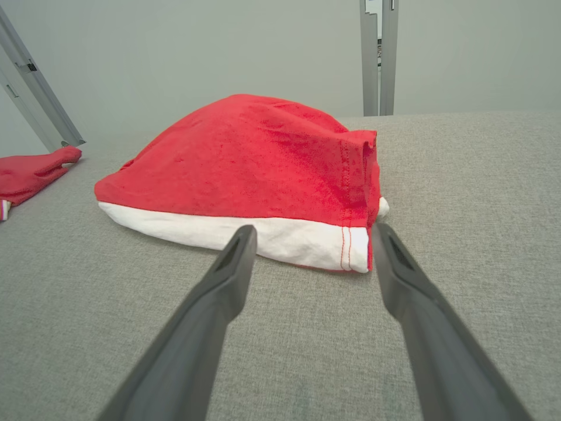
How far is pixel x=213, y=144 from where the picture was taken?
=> 26.6 cm
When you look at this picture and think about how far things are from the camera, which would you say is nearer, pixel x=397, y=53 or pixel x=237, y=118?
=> pixel x=237, y=118
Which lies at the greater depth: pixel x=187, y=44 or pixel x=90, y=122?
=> pixel x=90, y=122
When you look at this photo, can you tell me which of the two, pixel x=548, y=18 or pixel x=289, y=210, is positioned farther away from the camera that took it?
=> pixel x=548, y=18
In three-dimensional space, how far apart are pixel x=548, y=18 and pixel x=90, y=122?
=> 126.0 cm
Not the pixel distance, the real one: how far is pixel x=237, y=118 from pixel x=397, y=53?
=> 53.4 cm
